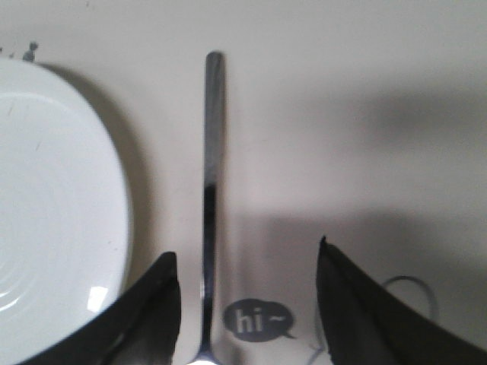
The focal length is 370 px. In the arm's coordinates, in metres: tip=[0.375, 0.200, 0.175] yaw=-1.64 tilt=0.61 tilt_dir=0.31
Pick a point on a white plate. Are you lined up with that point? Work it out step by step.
White plate: at (65, 201)
Going straight down, the gripper lands at: (280, 268)
Offset right in the image ≈ -0.109 m
Offset up in the image ≈ 0.036 m
Image right, in the arm's axes = (cos(yaw), sin(yaw)) = (cos(-1.64), sin(-1.64)) = (-0.069, -0.998)
Image up, in the arm's axes = (-sin(yaw), cos(yaw)) = (0.998, -0.069)
Move = offset right × image right + offset up × image up = -0.109 × (-0.069, -0.998) + 0.036 × (0.998, -0.069) = (0.043, 0.106) m
Target = tip + move = (0.375, 0.200) + (0.043, 0.106) = (0.418, 0.306) m
Length of the move = √(0.043² + 0.106²) = 0.114 m
Lined up (within 0.02 m)? 0.114 ≥ 0.02, so no
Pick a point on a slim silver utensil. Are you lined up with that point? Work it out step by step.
Slim silver utensil: at (215, 72)
Going straight down, the gripper lands at: (280, 268)
Offset right in the image ≈ -0.028 m
Offset up in the image ≈ 0.095 m
Image right, in the arm's axes = (cos(yaw), sin(yaw)) = (cos(-1.64), sin(-1.64)) = (-0.069, -0.998)
Image up, in the arm's axes = (-sin(yaw), cos(yaw)) = (0.998, -0.069)
Move = offset right × image right + offset up × image up = -0.028 × (-0.069, -0.998) + 0.095 × (0.998, -0.069) = (0.097, 0.021) m
Target = tip + move = (0.375, 0.200) + (0.097, 0.021) = (0.472, 0.221) m
Length of the move = √(0.097² + 0.021²) = 0.099 m
Lined up (within 0.02 m)? 0.099 ≥ 0.02, so no
